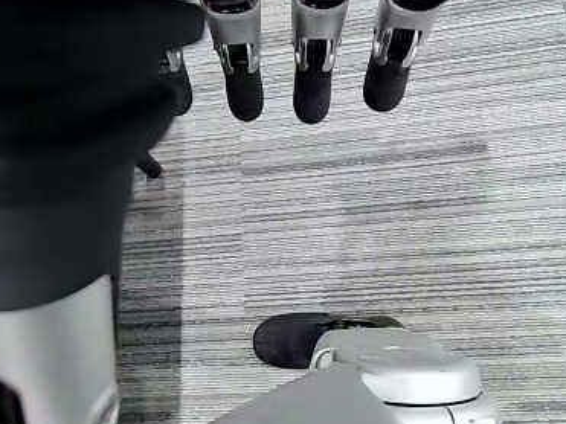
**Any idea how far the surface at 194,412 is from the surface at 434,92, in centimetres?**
49.8 centimetres

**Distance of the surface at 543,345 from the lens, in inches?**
21.4 inches

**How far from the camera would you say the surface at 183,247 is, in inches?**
24.4 inches

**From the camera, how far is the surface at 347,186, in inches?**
24.1 inches

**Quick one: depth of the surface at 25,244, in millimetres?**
57 millimetres

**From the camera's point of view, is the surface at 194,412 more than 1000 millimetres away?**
no

